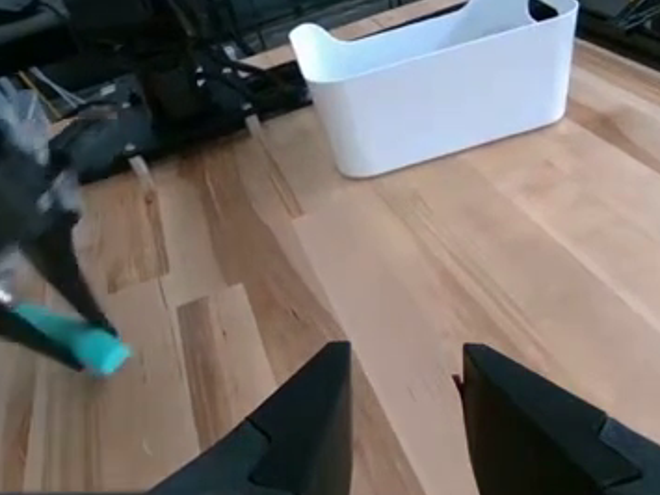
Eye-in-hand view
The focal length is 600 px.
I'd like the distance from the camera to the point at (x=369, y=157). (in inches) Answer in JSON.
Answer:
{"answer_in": 17}
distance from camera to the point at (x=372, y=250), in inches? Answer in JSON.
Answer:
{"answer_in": 15}
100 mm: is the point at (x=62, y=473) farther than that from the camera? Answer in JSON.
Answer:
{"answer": true}
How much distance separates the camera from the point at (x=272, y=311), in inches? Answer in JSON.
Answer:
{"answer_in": 14}
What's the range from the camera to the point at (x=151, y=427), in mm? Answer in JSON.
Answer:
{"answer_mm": 308}
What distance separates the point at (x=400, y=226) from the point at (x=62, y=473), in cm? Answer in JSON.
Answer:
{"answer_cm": 24}
